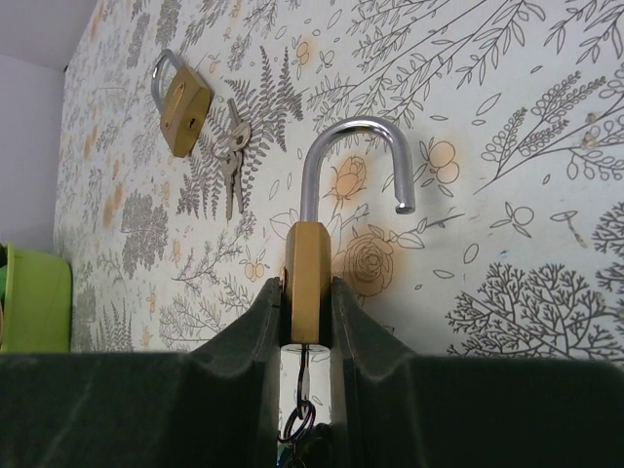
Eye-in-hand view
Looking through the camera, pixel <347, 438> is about 0.063 meters away.
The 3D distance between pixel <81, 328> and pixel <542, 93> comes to 0.571 meters.
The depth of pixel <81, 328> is 0.508 meters.
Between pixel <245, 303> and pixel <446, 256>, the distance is 0.129 meters.
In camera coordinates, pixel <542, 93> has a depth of 0.115 meters.
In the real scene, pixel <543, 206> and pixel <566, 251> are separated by 0.015 meters, point to point.
